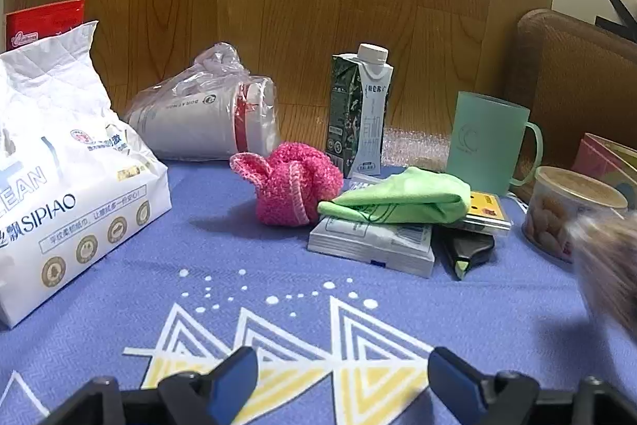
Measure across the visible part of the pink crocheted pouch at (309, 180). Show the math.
Actual span ≈ 5.9 cm
Edge pixels: (255, 193), (341, 173)
Apparent span = √((341 − 255)² + (193 − 173)²) = 88 px
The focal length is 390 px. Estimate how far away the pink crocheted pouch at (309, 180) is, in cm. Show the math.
Distance = focal length × actual span ÷ apparent span = 390 × 5.9 ÷ 88 = 26.1 cm
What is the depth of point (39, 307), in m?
0.162
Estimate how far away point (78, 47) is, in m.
0.182
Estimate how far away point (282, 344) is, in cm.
17.4
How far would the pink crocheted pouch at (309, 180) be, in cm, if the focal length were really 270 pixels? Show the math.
Distance = focal length × actual span ÷ apparent span = 270 × 5.9 ÷ 88 = 18.1 cm
